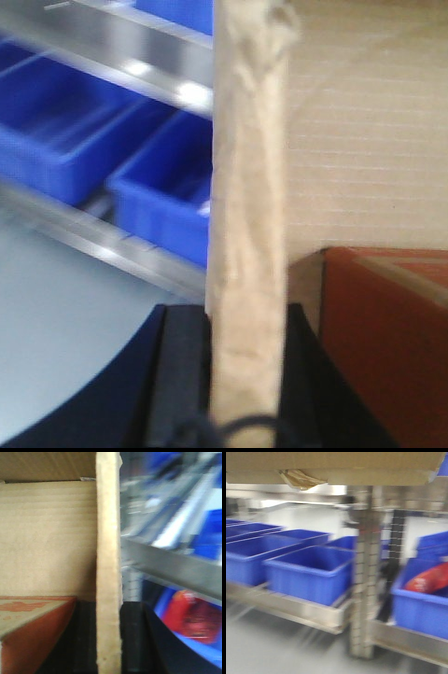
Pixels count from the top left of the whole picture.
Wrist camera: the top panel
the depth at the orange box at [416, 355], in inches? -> 6.4 in.
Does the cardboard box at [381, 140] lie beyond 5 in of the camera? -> Yes.
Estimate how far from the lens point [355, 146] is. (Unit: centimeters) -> 25.8 cm.
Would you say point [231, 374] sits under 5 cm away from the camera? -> No.
